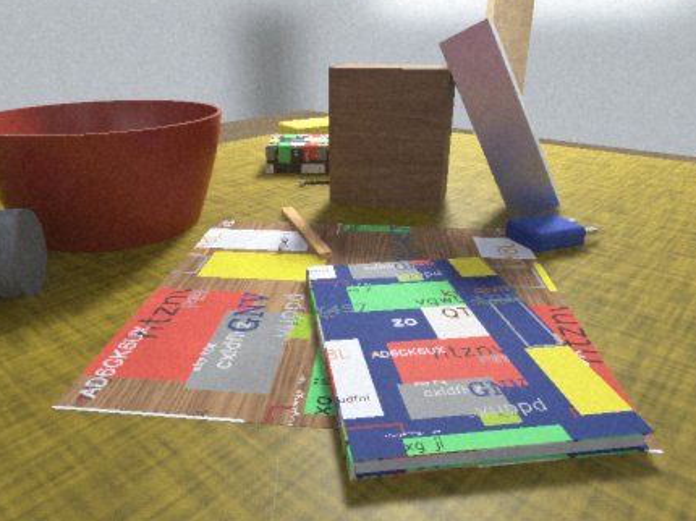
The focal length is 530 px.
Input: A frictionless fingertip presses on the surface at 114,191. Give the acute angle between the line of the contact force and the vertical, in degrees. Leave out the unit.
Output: 74
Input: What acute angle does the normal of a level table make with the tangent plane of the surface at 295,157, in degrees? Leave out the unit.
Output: 0
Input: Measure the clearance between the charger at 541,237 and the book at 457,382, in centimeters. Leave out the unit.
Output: 5.8
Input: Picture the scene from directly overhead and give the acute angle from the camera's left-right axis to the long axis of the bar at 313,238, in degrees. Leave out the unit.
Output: 69
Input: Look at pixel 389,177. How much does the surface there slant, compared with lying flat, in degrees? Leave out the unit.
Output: 90
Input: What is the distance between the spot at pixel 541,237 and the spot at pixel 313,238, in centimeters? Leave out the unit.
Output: 17.3
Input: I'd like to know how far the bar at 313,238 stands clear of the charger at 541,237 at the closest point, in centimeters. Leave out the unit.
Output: 14.7
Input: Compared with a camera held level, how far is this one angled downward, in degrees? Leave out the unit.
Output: 23
